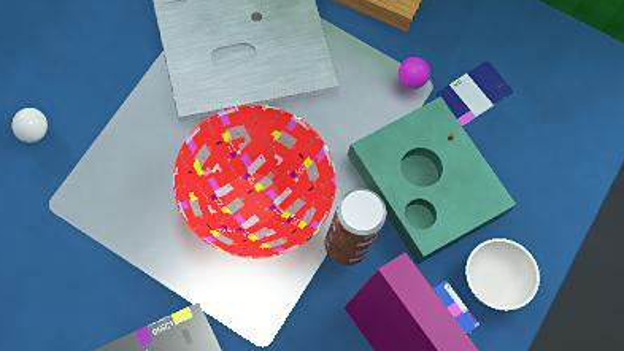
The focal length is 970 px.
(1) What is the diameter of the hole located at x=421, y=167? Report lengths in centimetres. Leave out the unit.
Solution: 5.0
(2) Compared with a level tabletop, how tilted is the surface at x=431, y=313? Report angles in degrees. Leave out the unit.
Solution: 11
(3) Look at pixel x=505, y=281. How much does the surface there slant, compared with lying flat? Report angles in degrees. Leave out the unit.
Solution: 0
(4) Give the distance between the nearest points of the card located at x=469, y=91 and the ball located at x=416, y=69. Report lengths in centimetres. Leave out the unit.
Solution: 2.1
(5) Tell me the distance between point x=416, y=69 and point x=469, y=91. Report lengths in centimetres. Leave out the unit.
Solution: 8.4
